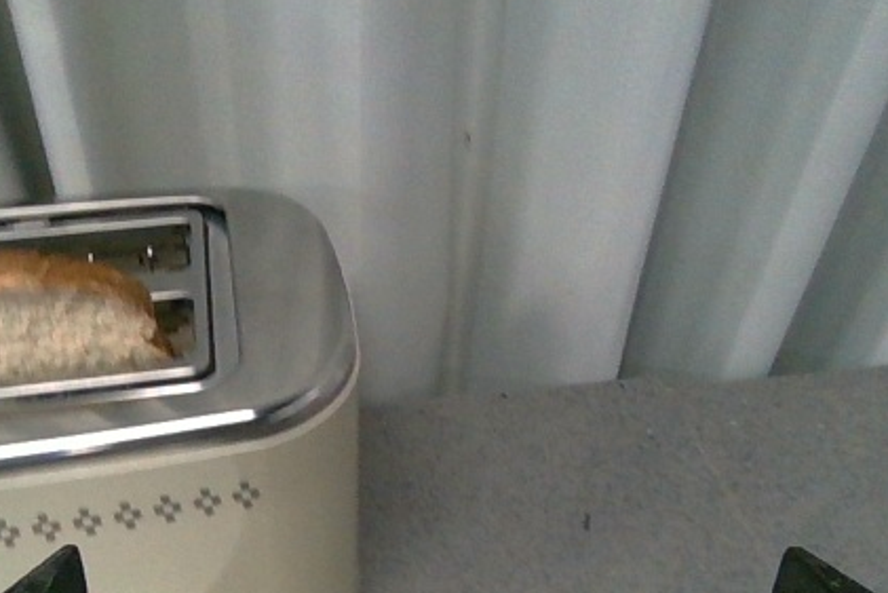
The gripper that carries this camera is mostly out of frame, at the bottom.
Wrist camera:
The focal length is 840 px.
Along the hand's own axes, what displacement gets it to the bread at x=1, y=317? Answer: left: 114 millimeters / down: 43 millimeters / forward: 159 millimeters
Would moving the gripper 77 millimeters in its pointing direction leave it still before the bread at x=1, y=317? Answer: yes
